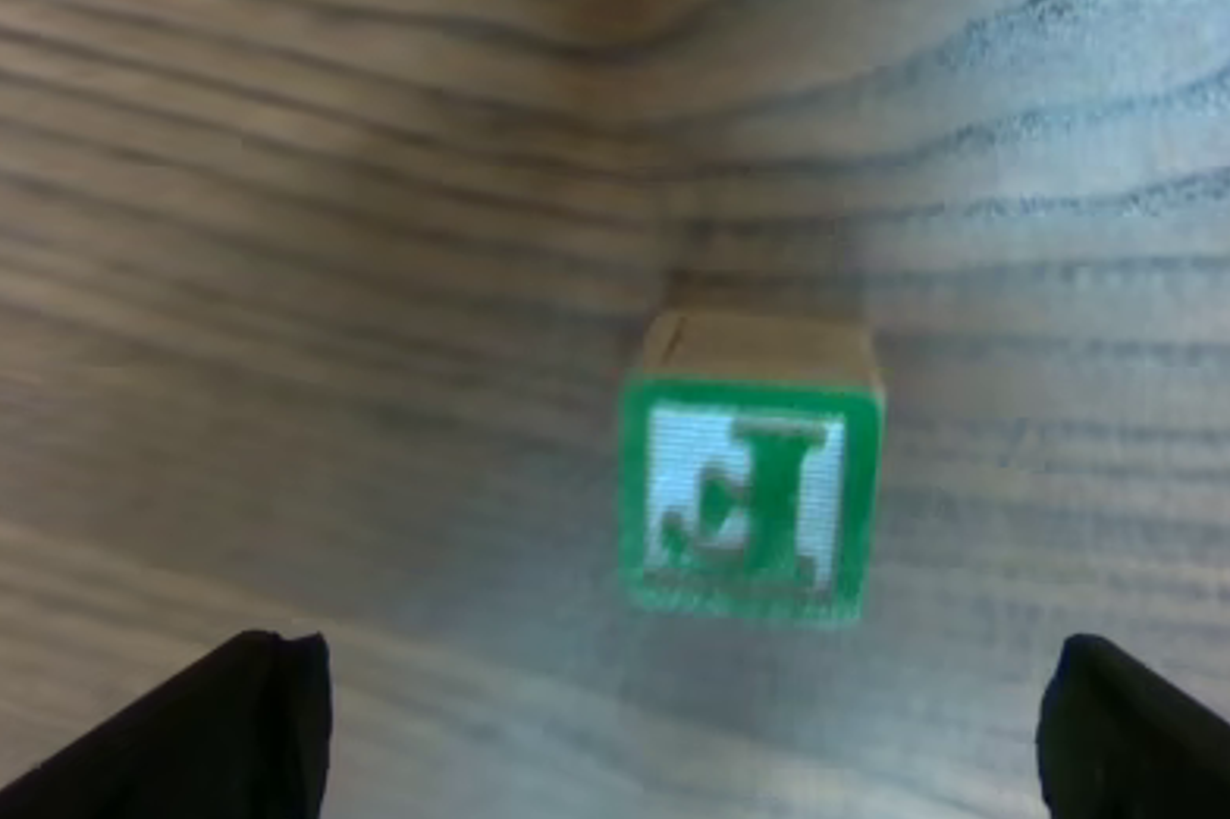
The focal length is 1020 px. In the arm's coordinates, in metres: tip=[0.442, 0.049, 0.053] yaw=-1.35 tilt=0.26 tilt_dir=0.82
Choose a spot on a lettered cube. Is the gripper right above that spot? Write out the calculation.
Lettered cube: pixel (751, 396)
Where the gripper would land: (683, 522)
Error right in the image ≈ 0.008 m
Error up in the image ≈ 0.018 m
Image right, in the arm's axes = (cos(yaw), sin(yaw)) = (cos(-1.35), sin(-1.35)) = (0.219, -0.976)
Image up, in the arm's axes = (-sin(yaw), cos(yaw)) = (0.976, 0.219)
Move = error right · image right + error up · image up = 0.008 · (0.219, -0.976) + 0.018 · (0.976, 0.219) = (0.019, -0.004) m
Goal = tip + move = (0.442, 0.049) + (0.019, -0.004) = (0.461, 0.045) m
Length of the move = √(0.019² + (-0.004)²) = 0.019 m
Lined up (within 0.02 m)? 0.019 < 0.02, so yes
